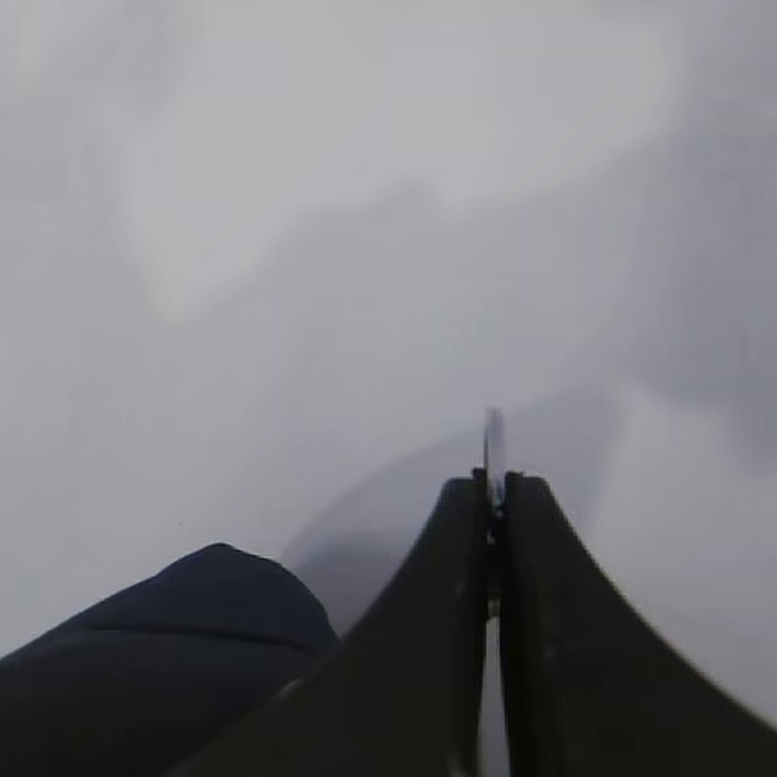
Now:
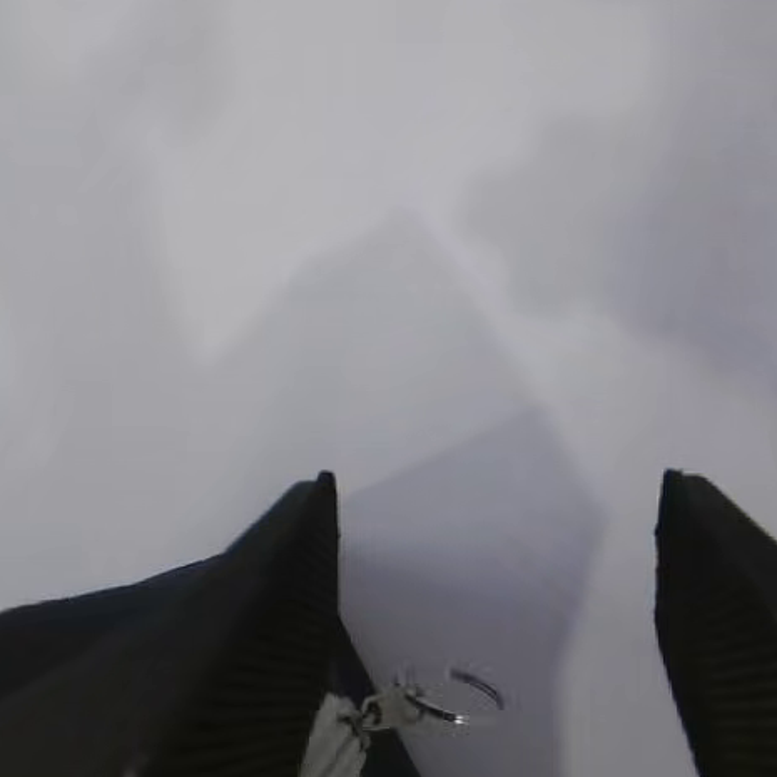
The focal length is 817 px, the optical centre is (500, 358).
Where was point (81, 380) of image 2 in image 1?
[71, 384]
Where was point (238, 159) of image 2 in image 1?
[223, 145]
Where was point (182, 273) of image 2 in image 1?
[170, 266]
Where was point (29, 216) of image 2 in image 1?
[19, 223]
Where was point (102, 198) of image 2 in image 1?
[90, 197]
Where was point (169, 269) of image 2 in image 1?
[157, 264]
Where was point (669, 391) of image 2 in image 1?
[687, 347]
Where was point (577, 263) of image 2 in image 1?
[580, 218]
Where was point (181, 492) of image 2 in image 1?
[174, 493]
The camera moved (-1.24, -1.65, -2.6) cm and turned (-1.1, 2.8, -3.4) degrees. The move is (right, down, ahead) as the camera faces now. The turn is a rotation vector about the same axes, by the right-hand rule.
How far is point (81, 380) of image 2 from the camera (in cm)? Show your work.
Match in image 1: (71, 384)
Lens distortion: small
Corrected for the turn = (71, 384) rotated by (1.1, -2.8, 3.4) degrees = (18, 341)
Shift in x = 18 - 81 = -63 px
Pixels from centre = 18 - 500 = -482 px
Depth = (focal length * move right - pixels from centre * move ahead) / shift = (817 * (-1.24) - (-482) * (-2.6)) / (-63) = (-1013.08 - 1253.2) / (-63) = -2266.28 / (-63) = 36.0 cm
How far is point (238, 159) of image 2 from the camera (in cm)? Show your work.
Match in image 1: (223, 145)
Lens distortion: small
Corrected for the turn = (223, 145) rotated by (1.1, -2.8, 3.4) degrees = (190, 107)
Shift in y = 107 - 159 = -52 px
Pixels from centre = 107 - 358 = -251 px
Depth = (focal length * move down - pixels from centre * move ahead) / shift = (817 * (-1.65) - (-251) * (-2.6)) / (-52) = (-1348.05 - 652.6) / (-52) = -2000.65 / (-52) = 38.5 cm
